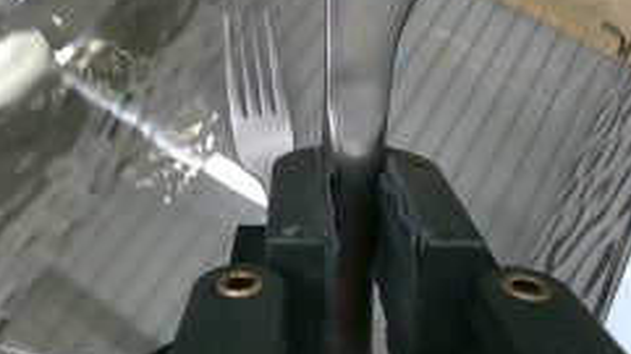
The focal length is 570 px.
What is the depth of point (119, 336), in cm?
19.6
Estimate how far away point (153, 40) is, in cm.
19.1
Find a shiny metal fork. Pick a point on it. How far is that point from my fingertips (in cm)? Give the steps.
Where the fingertips would meet: pixel (337, 185), depth ≈ 11.2 cm
Shiny metal fork: pixel (252, 69), depth ≈ 23.8 cm
Ahead = object depth − fingertip depth = 23.8 − 11.2 = 12.6 cm
Right of the fingertips ≈ -2.5 cm
Down from the fingertips ≈ -4.1 cm
Straight-line distance = √(ahead² + right² + down²) = √(12.6² + (-2.5)² + (-4.1)²) = 13.5 cm
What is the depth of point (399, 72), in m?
0.241
